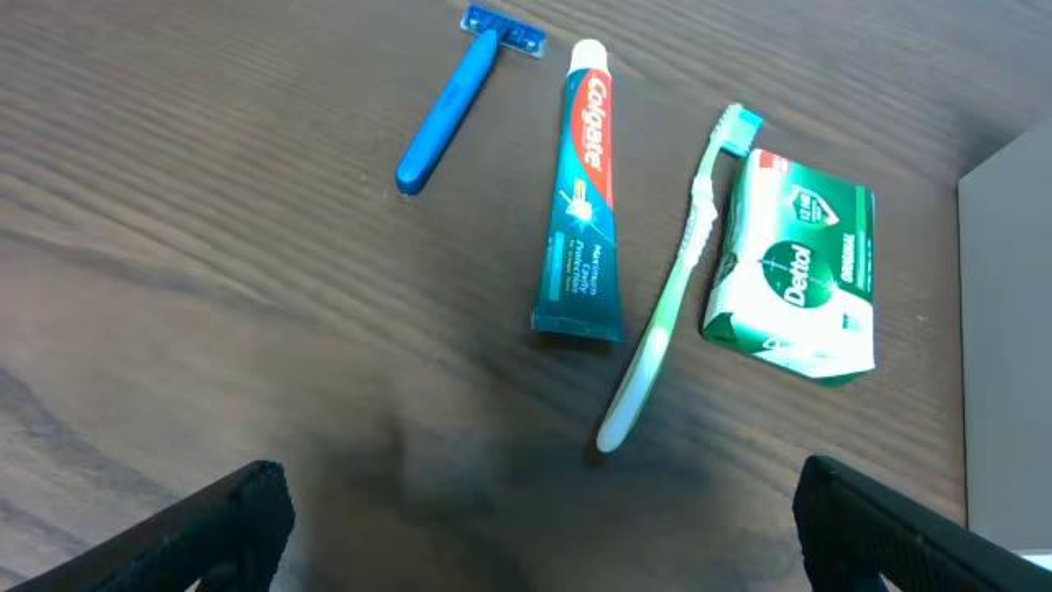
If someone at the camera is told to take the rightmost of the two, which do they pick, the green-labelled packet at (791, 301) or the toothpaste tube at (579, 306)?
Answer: the green-labelled packet
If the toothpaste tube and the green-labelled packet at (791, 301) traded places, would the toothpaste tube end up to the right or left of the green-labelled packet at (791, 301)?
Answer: right
